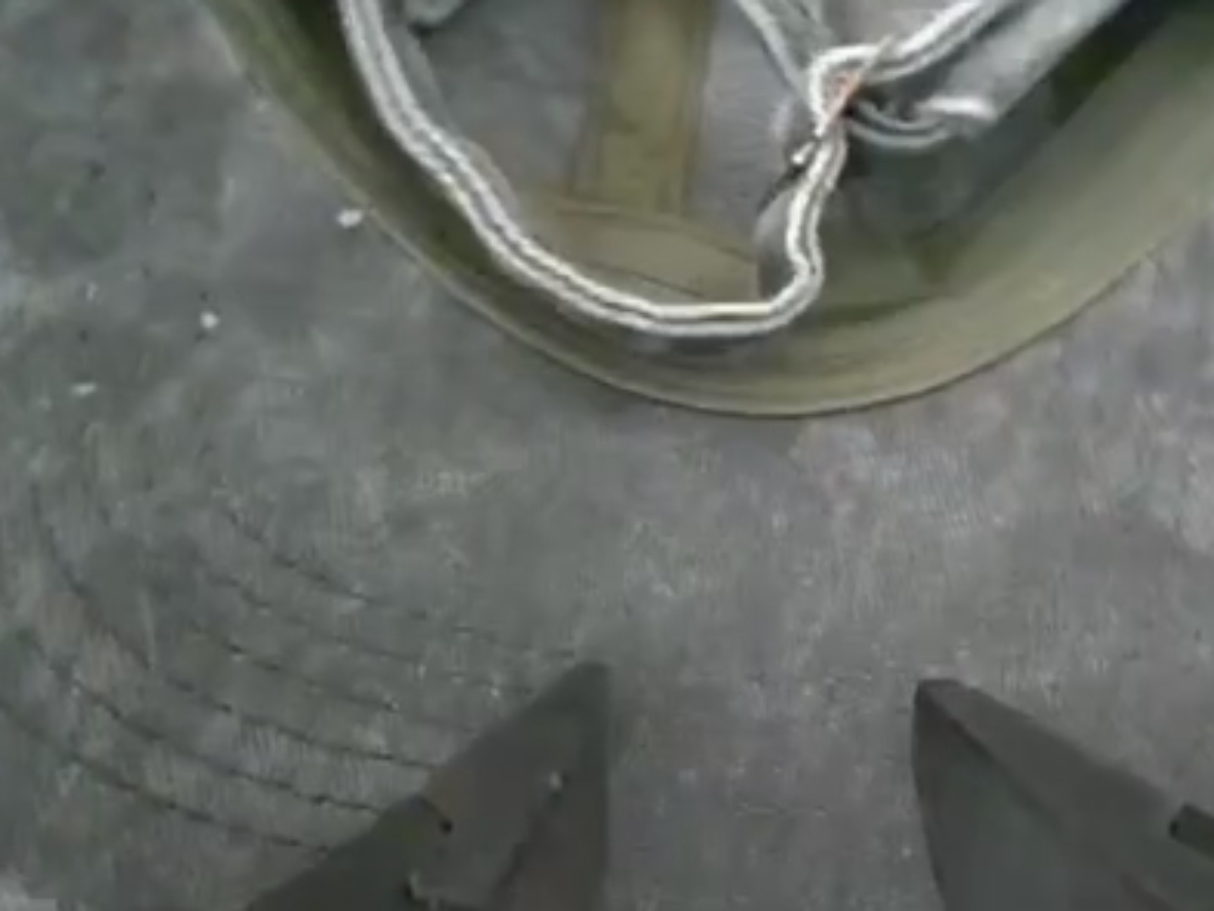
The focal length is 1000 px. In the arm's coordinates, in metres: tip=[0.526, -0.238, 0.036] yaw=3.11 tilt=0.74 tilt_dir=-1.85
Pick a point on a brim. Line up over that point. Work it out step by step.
Brim: pixel (749, 646)
Going straight down, the gripper lands at: (764, 724)
Gap right in the image ~ -0.002 m
Gap up in the image ~ 0.009 m
Image right, in the arm's axes = (cos(yaw), sin(yaw)) = (cos(3.11), sin(3.11)) = (-1.000, 0.032)
Image up, in the arm's axes = (-sin(yaw), cos(yaw)) = (-0.032, -1.000)
Move = gap right * image right + gap up * image up = -0.002 * (-1.000, 0.032) + 0.009 * (-0.032, -1.000) = (0.002, -0.009) m
New position = tip + move = (0.526, -0.238) + (0.002, -0.009) = (0.528, -0.247) m
Distance to move = sqrt(0.002**2 + (-0.009)**2) = 0.009 m
Already lined up (within 0.02 m)? 0.009 < 0.02, so yes
